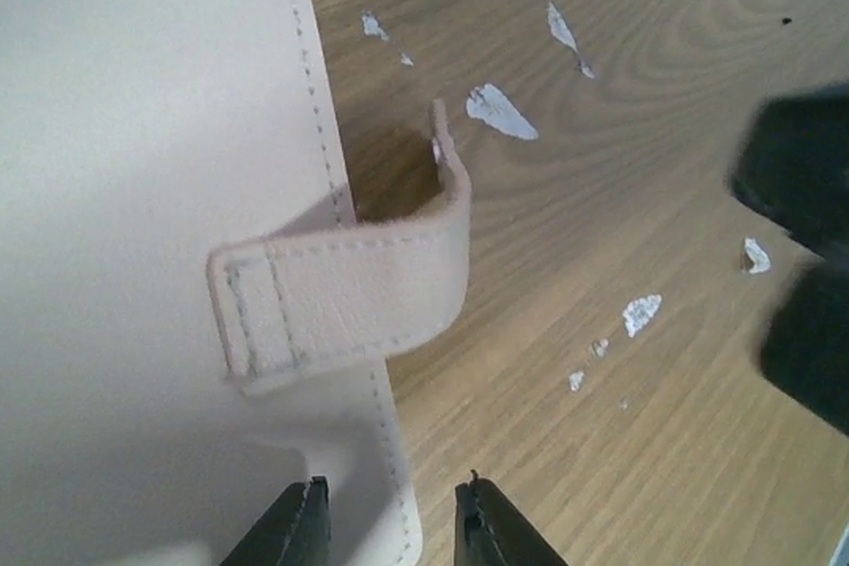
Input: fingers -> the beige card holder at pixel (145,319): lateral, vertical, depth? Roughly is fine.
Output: 3 cm left; 3 cm up; 0 cm forward
